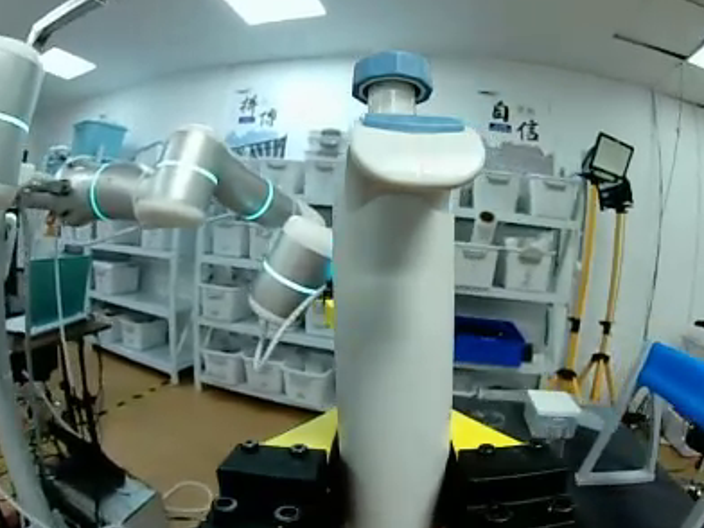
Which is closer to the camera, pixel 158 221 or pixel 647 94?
pixel 158 221

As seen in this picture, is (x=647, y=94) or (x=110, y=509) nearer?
(x=110, y=509)

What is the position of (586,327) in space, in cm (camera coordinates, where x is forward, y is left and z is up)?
(223.5, -160.8, -43.8)

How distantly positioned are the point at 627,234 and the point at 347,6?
2.475 m

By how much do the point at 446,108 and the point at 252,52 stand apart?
1675 mm

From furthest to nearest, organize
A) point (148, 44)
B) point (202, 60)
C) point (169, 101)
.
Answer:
1. point (169, 101)
2. point (202, 60)
3. point (148, 44)

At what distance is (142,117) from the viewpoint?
3.255m

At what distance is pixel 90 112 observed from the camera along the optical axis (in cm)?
353.3

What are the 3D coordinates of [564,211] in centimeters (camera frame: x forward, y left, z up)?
(185.8, -117.3, 30.6)

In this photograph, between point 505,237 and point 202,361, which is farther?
point 202,361

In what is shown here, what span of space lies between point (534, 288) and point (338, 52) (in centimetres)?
229.3

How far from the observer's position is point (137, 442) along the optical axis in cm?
165.3

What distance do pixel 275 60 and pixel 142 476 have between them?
3.100 metres

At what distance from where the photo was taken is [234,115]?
295.5 centimetres

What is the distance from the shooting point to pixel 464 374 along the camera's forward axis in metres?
2.241

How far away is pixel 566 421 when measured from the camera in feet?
2.138

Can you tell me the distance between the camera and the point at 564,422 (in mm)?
653

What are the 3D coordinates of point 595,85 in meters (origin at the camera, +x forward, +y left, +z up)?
(2.204, -1.792, 1.389)

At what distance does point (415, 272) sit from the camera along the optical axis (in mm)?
73

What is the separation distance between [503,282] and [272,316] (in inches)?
66.68

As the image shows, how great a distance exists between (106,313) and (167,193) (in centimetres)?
304.1

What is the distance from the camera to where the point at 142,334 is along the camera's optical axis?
2729 mm

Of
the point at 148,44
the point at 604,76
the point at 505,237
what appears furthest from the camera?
the point at 148,44
